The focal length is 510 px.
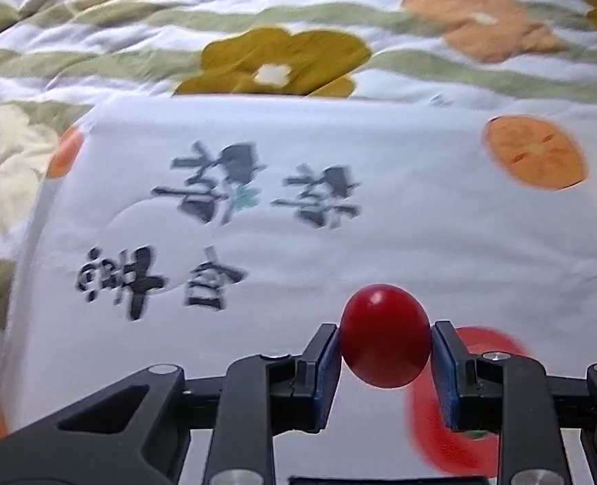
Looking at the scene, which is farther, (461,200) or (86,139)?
(86,139)

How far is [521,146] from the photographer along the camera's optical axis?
35.8cm

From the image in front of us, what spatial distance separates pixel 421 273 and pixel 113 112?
0.261 metres

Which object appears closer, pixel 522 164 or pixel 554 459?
pixel 554 459

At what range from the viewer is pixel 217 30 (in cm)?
79.4

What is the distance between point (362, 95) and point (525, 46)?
1.195ft

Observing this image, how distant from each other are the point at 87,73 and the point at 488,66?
0.644 m

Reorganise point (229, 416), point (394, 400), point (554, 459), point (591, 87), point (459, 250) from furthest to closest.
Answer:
point (591, 87)
point (459, 250)
point (394, 400)
point (229, 416)
point (554, 459)

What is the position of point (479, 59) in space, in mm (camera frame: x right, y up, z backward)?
(283, 295, -745)

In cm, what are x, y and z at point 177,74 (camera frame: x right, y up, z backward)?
(-18.9, 24.7, -72.8)

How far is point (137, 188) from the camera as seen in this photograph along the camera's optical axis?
1.072ft

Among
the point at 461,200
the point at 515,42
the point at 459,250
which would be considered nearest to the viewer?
the point at 459,250

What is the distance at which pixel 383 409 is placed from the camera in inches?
9.58

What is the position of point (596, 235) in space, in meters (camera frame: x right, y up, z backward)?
(0.202, 0.003, -0.306)

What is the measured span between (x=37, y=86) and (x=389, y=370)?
79.4cm

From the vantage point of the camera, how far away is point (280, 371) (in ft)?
0.366

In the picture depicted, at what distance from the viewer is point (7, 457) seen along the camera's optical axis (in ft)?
0.216

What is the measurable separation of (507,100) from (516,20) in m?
0.267

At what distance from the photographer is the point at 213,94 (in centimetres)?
70.4

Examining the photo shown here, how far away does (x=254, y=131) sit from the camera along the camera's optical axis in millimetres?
361

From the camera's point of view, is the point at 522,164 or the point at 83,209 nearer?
the point at 83,209

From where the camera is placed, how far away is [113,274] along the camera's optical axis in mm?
288

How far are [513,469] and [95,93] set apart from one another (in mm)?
771
